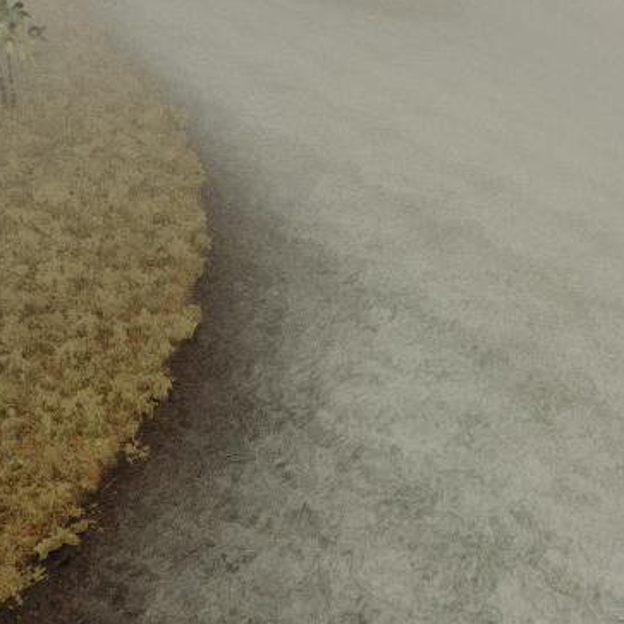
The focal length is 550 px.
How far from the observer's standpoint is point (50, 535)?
8517 millimetres

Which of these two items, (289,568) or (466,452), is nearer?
(289,568)

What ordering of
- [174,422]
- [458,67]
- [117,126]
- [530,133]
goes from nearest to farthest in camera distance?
[174,422], [117,126], [530,133], [458,67]

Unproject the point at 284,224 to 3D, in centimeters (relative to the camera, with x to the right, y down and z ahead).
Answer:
(-68, -247, 1635)

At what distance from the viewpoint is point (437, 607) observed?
847cm

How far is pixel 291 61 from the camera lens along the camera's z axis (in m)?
28.0

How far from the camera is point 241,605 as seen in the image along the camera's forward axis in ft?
26.6

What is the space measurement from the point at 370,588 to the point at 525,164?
70.2ft

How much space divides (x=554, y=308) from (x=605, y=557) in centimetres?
807

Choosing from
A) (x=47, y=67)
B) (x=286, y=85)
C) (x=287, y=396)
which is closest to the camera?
(x=287, y=396)

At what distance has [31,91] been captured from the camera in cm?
1827

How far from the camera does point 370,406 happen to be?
11575mm

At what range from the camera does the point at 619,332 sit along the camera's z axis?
15501 mm

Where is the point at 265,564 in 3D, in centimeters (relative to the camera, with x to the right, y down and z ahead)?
(-70, 402, 864)

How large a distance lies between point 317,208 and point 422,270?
3879 millimetres

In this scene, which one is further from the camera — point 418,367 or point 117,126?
point 117,126

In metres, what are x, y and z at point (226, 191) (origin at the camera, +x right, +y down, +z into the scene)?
(-2.39, -3.48, 17.04)

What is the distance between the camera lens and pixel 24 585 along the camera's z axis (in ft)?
26.1

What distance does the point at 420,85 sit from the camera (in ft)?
98.3

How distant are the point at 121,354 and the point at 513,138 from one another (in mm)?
22747
